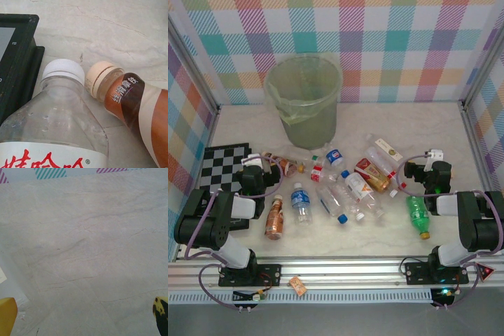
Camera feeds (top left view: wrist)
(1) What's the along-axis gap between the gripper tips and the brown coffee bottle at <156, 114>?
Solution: ~1.2 in
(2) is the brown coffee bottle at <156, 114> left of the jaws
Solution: no
